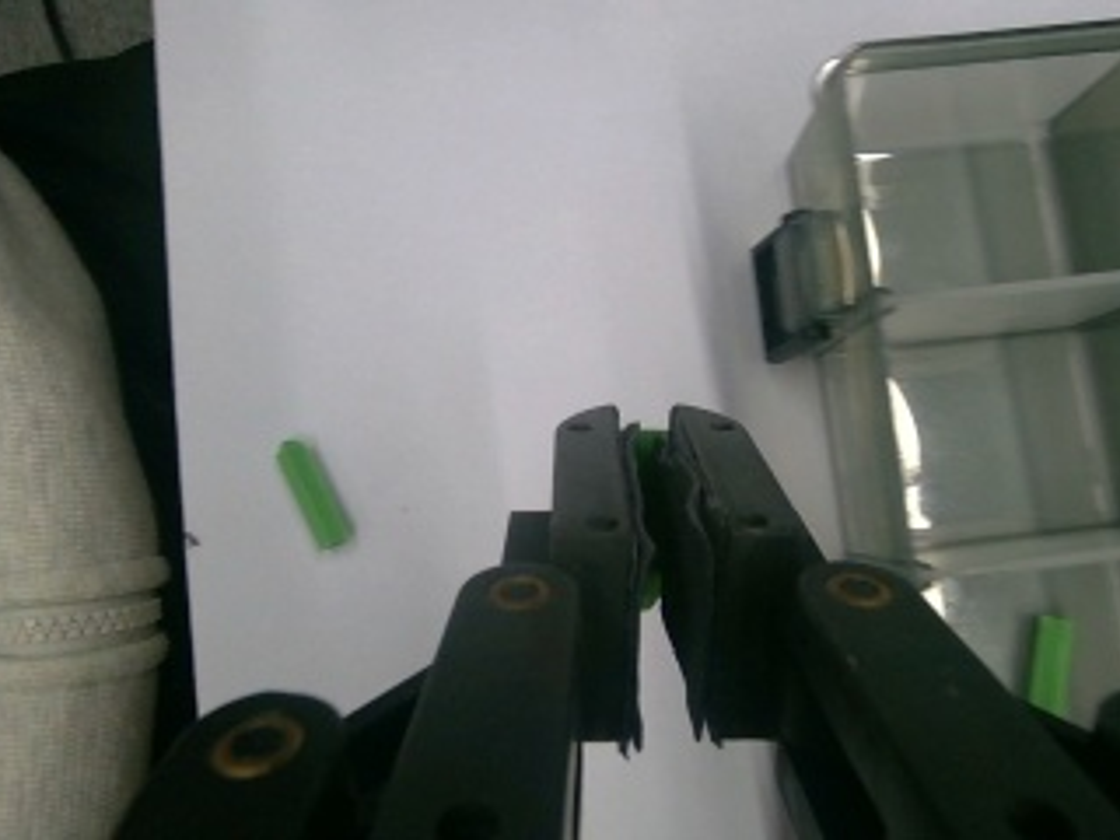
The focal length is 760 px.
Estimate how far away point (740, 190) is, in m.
0.181
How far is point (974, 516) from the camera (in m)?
0.171
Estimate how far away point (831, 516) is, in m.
0.171
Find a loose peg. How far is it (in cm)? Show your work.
Position in the image: (313, 491)
Endpoints: (288, 439), (342, 549)
Apparent size = √((342 − 288)² + (549 − 439)²) = 123 px
True size ≈ 2.7 cm
Distance = focal length × true size / apparent size = 760 × 2.7 / 123 = 16.7 cm
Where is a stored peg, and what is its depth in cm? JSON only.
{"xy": [1051, 663], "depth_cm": 16.4}
